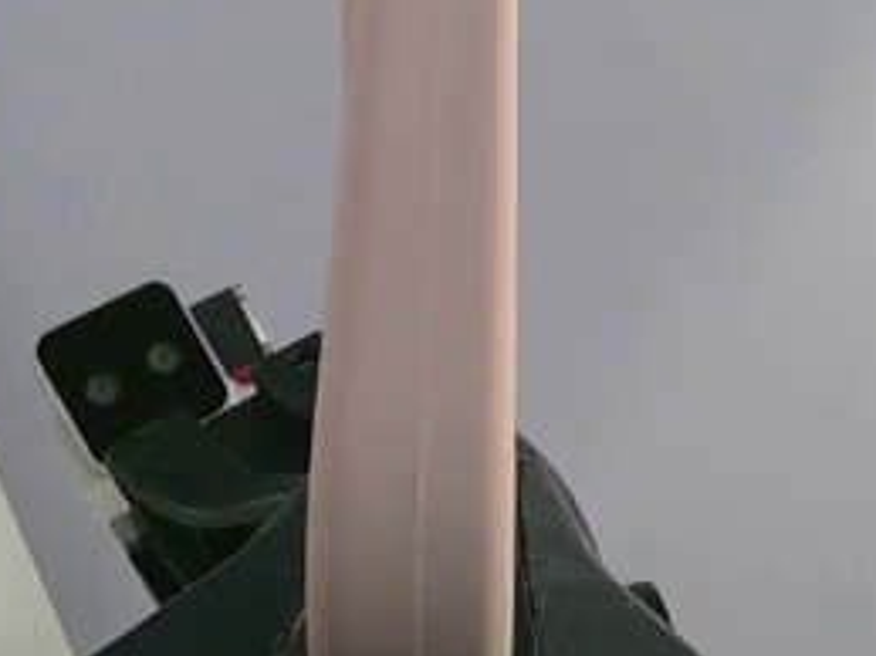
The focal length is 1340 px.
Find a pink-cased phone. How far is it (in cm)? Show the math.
Location: (414, 414)
Edge pixels: (317, 407), (517, 411)
Apparent size = sqrt((517 - 317)^2 + (411 - 407)^2) = 200 px
Actual size ≈ 1.2 cm
Depth = focal length * actual size / apparent size = 1340 * 1.2 / 200 = 8.0 cm
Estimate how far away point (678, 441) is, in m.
0.841
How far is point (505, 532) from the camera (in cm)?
8.2
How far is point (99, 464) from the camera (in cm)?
34.2
